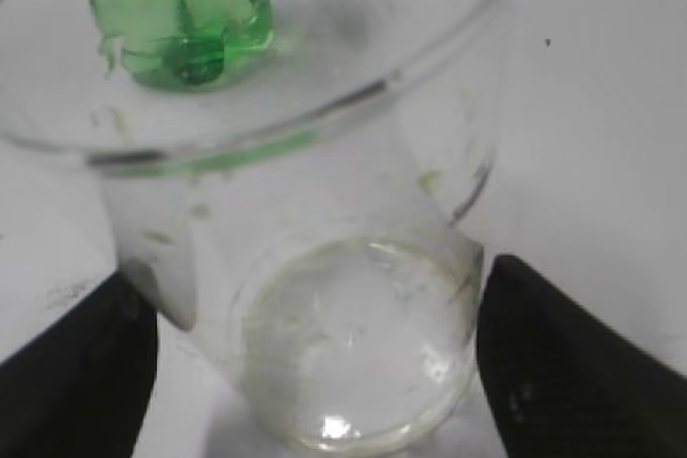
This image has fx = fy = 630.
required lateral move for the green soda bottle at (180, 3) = left
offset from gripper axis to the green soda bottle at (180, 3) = 4.1 cm left; 4.1 cm up
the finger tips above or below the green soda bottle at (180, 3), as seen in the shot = below
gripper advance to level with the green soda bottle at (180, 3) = 10.6 cm
